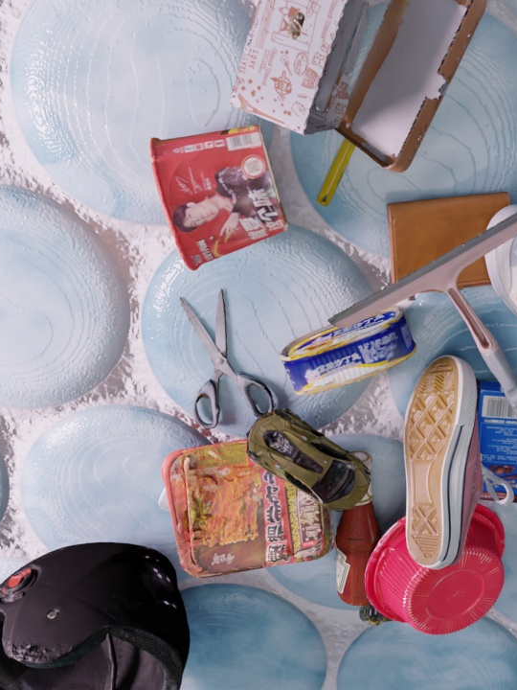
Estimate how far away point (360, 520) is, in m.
1.058
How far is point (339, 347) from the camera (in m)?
0.954
